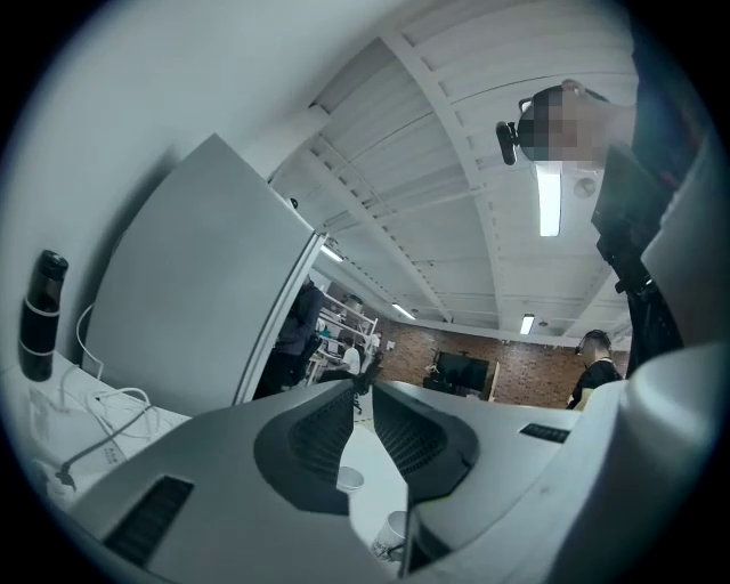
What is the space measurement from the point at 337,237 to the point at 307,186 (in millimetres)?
1205

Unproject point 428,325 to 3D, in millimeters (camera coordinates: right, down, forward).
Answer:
(1808, 931, 4654)

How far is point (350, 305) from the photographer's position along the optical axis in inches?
169.53

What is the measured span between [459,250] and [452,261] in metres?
0.332

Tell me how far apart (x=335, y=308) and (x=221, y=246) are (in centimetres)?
390.2

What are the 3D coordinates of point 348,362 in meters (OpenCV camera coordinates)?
(-0.291, 1.286, 3.051)

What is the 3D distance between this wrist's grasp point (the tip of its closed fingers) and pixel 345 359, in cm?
322.2

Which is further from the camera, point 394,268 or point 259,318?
point 394,268

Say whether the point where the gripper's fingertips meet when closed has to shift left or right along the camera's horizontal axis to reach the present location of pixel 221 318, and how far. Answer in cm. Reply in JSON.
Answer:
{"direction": "left", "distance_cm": 43.7}

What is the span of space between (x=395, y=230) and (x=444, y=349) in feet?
11.256

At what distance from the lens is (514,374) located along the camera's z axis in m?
3.158

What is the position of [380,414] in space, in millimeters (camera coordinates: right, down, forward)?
(10, 76, 93)

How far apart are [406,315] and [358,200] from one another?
10.977ft

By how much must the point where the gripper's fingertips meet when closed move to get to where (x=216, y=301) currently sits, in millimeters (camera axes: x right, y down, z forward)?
(-442, -27, 305)

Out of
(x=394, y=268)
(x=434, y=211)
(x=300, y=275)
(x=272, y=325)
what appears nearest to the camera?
(x=272, y=325)

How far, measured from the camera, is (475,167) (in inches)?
45.41

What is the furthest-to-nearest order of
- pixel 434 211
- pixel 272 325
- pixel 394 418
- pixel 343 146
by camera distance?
pixel 434 211
pixel 343 146
pixel 272 325
pixel 394 418

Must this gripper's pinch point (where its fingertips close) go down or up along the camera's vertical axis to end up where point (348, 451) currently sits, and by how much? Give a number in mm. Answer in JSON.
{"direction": "down", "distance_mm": 533}

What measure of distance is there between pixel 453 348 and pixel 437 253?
284.2 cm

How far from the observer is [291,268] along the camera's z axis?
1.969ft

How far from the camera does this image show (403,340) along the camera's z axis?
4848 mm

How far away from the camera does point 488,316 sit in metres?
3.771

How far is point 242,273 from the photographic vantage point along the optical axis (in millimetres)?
467

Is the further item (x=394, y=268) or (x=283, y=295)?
(x=394, y=268)

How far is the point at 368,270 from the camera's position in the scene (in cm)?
421.8

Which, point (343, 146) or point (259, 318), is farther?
point (343, 146)

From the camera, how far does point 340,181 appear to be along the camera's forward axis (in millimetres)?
2040
